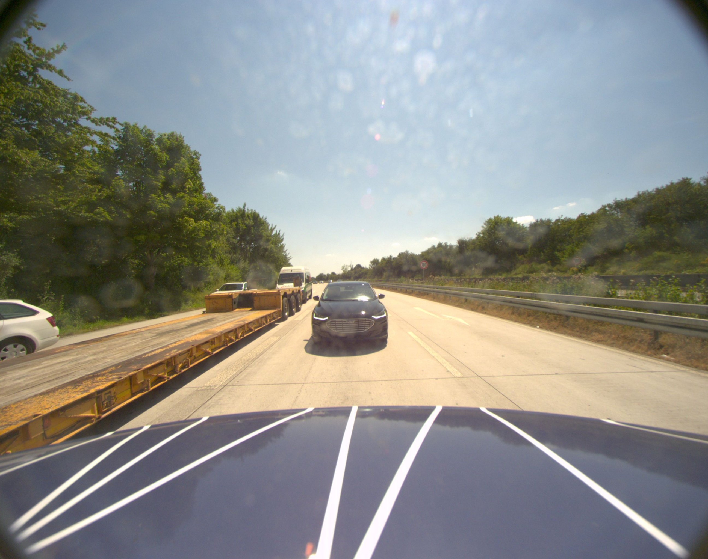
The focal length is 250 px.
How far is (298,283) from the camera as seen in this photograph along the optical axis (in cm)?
1286

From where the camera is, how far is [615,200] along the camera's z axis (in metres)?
22.6

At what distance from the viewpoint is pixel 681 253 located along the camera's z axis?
17065 millimetres

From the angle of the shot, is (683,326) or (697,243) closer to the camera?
(683,326)

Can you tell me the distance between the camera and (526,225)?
36778 mm

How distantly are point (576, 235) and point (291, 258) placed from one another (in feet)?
131

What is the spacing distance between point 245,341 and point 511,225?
39.5m

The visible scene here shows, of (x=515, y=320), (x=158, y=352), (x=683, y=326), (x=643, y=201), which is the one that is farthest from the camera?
(x=643, y=201)

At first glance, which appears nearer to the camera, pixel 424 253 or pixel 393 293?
pixel 393 293

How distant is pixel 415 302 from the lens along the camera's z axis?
15638 mm

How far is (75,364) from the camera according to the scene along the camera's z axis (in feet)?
12.6

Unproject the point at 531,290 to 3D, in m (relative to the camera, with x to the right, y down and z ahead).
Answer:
(6.77, 0.31, 9.53)

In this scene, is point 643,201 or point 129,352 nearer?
point 129,352

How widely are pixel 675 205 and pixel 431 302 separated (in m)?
19.8

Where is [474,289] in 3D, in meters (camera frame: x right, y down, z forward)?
(6.25, 0.37, 13.02)

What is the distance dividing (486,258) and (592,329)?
132 ft

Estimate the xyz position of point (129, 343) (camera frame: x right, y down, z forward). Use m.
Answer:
(-4.62, 1.26, 5.10)

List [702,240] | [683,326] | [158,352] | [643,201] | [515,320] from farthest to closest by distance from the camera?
[643,201]
[702,240]
[515,320]
[683,326]
[158,352]

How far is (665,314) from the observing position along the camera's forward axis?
472 centimetres

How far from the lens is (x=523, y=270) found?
29822 mm

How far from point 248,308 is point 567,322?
1018 centimetres

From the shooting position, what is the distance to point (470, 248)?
140 ft

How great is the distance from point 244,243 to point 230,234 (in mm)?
4666
